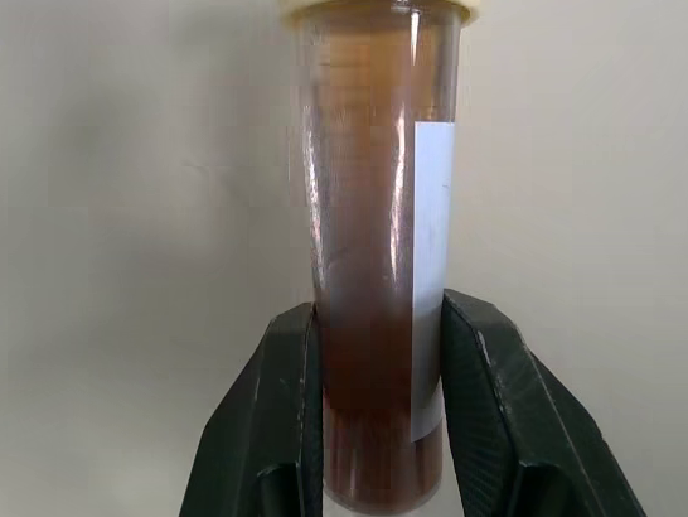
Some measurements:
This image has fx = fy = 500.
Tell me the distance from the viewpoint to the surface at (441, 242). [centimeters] 8.7 cm or so.
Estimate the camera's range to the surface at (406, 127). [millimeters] Roughly 79 mm from the viewpoint.
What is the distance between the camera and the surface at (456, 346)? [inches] The depth is 3.3 in.
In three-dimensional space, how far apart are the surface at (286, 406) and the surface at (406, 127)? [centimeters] Straight line: 4.6 cm.
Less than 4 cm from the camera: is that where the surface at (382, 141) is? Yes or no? no
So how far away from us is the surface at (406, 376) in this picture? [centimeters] About 8.9 cm.
